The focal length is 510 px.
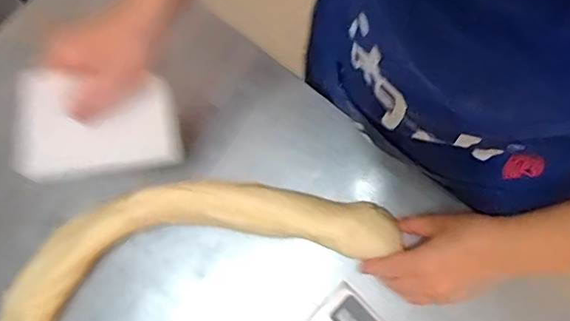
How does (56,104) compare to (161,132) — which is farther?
(161,132)

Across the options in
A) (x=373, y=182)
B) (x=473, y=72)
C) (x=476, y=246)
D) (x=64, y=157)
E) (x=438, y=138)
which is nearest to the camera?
(x=473, y=72)

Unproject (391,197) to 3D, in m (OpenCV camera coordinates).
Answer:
(0.124, 0.043, 0.576)

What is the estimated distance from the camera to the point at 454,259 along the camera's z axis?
44.3cm

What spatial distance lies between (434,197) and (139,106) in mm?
325

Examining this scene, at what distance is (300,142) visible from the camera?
1.998 ft

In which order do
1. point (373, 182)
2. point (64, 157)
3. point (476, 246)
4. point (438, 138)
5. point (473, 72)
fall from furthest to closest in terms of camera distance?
point (373, 182) → point (64, 157) → point (476, 246) → point (438, 138) → point (473, 72)

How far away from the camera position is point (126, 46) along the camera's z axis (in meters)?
0.44

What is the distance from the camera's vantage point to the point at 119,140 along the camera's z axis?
497mm

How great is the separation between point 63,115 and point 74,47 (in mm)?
60

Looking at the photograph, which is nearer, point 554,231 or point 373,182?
point 554,231

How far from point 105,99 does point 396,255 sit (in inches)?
11.82

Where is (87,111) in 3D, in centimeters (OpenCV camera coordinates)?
(-16.9, -4.1, 46.3)

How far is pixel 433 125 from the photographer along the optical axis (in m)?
0.37

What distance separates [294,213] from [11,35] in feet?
1.32

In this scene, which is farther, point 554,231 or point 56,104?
point 56,104

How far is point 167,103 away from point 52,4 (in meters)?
0.27

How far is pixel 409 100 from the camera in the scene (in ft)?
1.20

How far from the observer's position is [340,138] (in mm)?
607

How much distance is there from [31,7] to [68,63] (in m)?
0.27

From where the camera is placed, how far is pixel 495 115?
269 millimetres

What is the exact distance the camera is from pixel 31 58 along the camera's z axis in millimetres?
643

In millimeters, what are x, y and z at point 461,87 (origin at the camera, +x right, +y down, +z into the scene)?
(94, -38, 264)
